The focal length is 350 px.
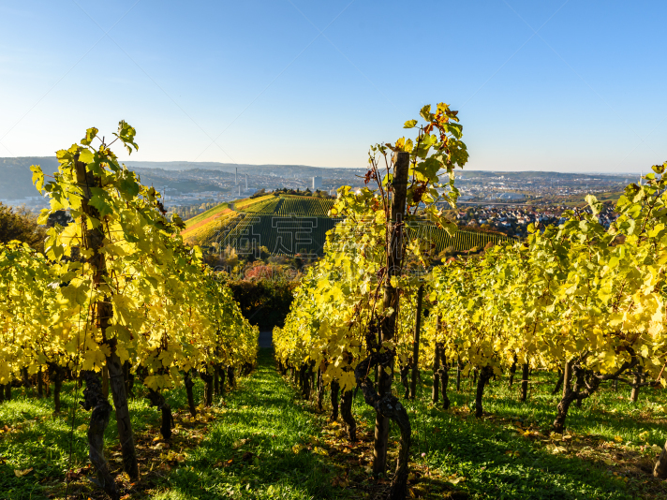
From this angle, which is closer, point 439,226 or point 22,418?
point 439,226

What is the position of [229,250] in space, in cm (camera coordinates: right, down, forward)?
(-2068, 11, 6941)

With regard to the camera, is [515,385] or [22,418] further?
[515,385]

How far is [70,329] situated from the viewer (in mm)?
3094

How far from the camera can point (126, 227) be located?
2856 millimetres

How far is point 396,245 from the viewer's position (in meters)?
3.43

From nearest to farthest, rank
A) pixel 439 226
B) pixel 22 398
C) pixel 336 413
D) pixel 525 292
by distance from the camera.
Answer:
pixel 439 226, pixel 525 292, pixel 336 413, pixel 22 398

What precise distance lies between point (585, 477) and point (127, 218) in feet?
17.7

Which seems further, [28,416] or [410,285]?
[28,416]

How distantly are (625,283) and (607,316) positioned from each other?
56 centimetres

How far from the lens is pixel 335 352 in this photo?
361cm

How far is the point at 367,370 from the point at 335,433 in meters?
2.74

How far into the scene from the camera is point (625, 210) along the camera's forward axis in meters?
3.64

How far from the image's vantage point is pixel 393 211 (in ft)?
11.1

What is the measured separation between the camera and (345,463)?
4.38 metres

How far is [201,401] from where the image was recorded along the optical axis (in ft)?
32.4

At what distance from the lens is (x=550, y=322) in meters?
5.08

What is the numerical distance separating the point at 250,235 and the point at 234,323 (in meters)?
69.1

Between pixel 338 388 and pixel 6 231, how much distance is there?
34.9 metres

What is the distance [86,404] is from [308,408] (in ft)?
19.6

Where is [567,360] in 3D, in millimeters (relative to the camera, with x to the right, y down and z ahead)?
(3734, 1779, 5799)

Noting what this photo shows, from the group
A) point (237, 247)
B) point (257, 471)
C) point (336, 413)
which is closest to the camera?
point (257, 471)

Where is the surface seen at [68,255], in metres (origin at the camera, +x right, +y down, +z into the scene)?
(-2.26, 0.04, 2.96)
